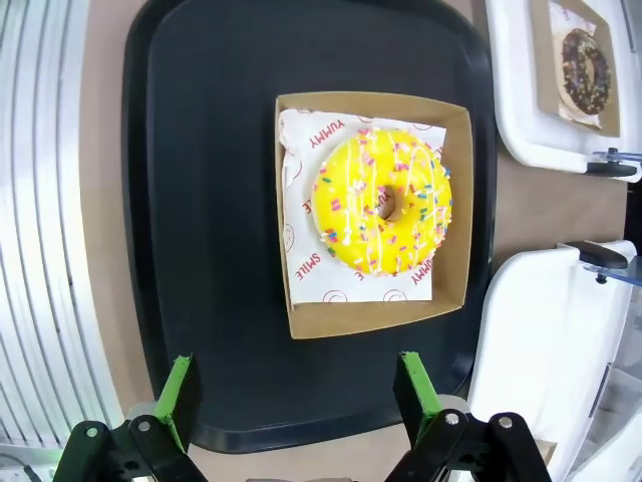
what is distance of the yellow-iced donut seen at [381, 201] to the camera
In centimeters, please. 22.6cm.
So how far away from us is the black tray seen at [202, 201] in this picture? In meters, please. 0.218m.
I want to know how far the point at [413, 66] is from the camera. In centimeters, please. 24.0cm.
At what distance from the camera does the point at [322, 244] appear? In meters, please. 0.239m.
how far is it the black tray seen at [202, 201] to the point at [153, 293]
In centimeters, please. 6.8cm.
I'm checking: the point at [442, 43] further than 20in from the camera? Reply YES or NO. NO.
